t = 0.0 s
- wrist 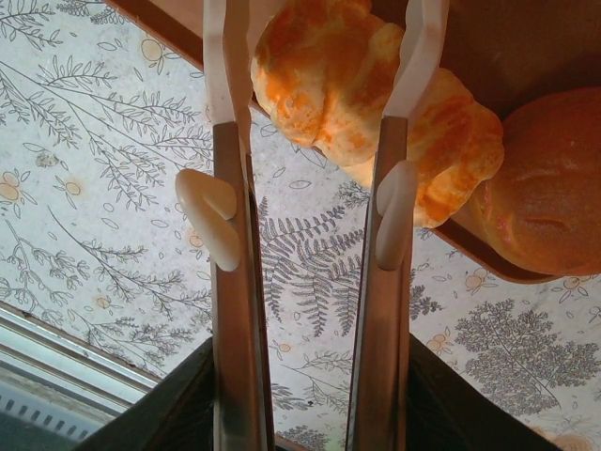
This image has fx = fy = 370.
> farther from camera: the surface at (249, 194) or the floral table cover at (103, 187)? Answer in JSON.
{"result": "floral table cover at (103, 187)"}
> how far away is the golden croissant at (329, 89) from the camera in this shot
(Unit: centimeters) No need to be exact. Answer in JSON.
{"result_cm": 14}
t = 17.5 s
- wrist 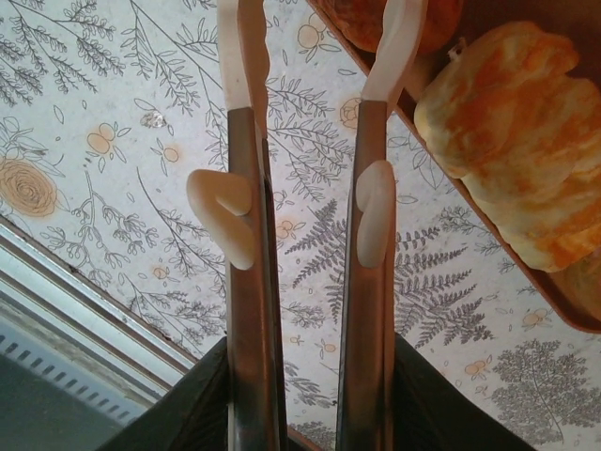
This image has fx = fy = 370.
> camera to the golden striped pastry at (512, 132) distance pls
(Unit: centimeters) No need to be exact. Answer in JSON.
{"result_cm": 14}
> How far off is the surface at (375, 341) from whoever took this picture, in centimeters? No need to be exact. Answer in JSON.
{"result_cm": 8}
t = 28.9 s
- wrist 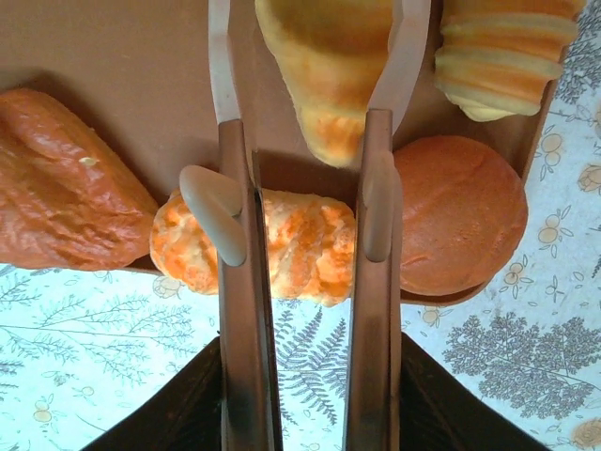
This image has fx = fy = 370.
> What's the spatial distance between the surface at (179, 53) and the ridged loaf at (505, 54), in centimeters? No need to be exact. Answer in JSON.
{"result_cm": 17}
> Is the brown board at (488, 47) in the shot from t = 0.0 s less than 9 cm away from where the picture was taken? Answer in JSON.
{"result": false}
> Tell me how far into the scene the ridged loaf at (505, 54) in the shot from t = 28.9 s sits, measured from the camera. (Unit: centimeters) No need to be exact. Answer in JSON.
{"result_cm": 17}
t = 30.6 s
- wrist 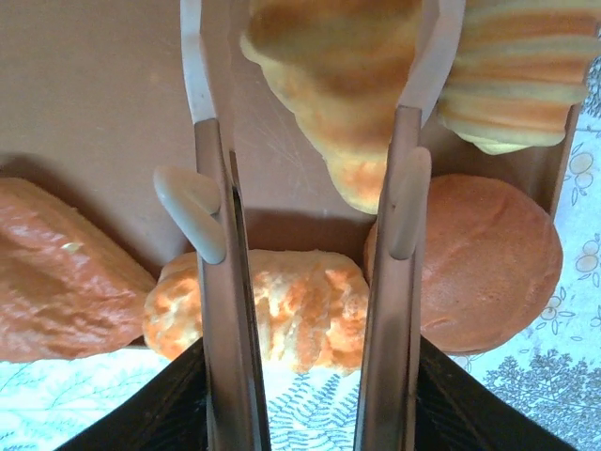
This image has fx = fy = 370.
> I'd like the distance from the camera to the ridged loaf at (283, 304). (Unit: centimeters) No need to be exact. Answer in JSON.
{"result_cm": 17}
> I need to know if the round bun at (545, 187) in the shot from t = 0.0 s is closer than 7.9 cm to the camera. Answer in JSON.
{"result": false}
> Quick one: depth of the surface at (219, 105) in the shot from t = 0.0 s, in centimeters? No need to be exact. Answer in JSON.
{"result_cm": 9}
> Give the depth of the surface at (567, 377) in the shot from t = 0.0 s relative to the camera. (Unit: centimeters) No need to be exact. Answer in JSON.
{"result_cm": 27}
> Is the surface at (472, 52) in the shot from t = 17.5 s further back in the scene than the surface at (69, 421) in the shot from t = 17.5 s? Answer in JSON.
{"result": false}
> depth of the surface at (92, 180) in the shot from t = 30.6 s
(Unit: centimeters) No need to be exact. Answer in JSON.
{"result_cm": 19}
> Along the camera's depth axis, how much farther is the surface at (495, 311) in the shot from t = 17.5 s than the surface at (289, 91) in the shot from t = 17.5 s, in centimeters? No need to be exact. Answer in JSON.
{"result_cm": 6}
